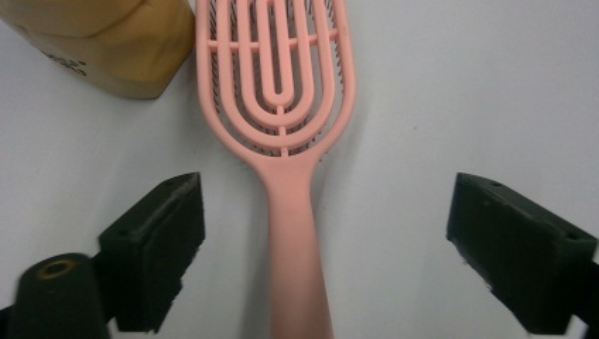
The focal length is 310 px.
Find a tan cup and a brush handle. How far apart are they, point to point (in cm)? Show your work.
Tan cup: pixel (119, 41), depth ≈ 12.3 cm
Brush handle: pixel (300, 317), depth ≈ 12.5 cm
Difference in the image plane ≈ 13.4 cm
Depth difference = 12.5 - 12.3 = 0.2 cm
Straight-line distance = sqrt(difference in the image plane^2 + depth difference^2) = sqrt(13.4^2 + 0.2^2) = 13.4 cm
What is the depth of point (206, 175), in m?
0.168
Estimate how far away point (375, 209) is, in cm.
17.2
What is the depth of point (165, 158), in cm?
16.7
